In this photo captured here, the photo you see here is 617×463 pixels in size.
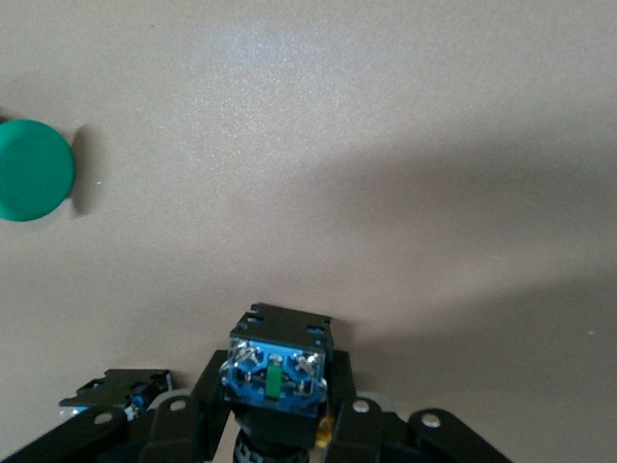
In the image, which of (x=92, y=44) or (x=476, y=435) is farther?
(x=92, y=44)

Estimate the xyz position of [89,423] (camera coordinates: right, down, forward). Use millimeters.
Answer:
(-58, 51, 106)

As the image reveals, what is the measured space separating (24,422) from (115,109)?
168mm

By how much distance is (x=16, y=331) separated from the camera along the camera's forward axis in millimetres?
191

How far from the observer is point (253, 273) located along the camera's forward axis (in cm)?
15.8

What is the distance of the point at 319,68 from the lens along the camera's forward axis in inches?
5.38

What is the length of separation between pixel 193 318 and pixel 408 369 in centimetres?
9.0

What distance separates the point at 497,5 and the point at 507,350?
116mm

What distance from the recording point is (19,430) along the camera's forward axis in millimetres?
204

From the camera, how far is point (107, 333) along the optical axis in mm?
180

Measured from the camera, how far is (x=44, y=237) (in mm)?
176

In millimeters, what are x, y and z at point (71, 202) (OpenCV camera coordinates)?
(-101, -12, 169)

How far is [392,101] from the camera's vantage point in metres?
0.13

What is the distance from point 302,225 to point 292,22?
7.1 cm

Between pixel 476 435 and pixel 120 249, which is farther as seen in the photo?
pixel 120 249

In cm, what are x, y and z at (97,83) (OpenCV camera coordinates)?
(-8.3, -5.8, 15.5)

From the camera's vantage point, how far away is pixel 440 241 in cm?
14.0

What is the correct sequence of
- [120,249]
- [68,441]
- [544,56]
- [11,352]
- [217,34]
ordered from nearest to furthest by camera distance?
[68,441], [544,56], [217,34], [120,249], [11,352]

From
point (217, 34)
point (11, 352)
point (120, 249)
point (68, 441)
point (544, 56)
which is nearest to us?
point (68, 441)

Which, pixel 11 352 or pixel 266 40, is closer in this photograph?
pixel 266 40

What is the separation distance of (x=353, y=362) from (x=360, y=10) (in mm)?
127

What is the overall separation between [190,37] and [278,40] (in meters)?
0.03

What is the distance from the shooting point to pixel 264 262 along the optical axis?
156 mm
